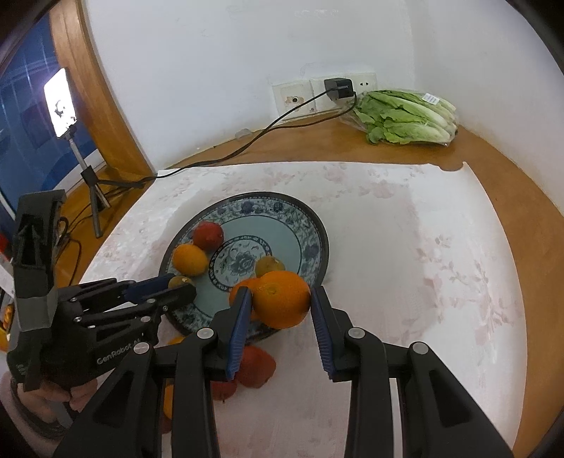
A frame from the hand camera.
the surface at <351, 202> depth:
0.239m.
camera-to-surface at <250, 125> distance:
0.449m.
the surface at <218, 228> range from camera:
0.218m.
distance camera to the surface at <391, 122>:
0.308m.
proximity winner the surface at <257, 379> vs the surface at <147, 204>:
The surface at <257, 379>.
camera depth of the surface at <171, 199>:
0.336m.
